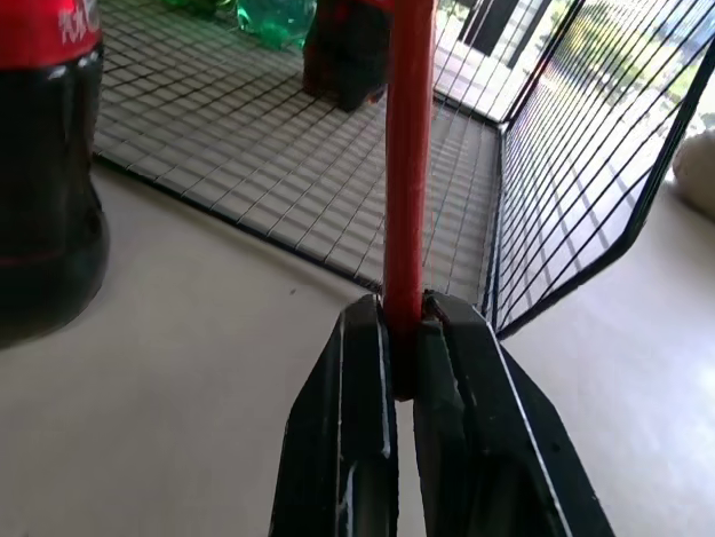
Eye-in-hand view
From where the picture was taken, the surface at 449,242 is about 0.225 m away.
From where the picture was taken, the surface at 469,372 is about 0.067 m away.
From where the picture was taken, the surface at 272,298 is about 0.156 m away.
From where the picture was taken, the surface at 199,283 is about 0.150 m away.
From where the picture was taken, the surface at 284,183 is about 0.209 m away.
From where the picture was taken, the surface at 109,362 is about 0.120 m away.
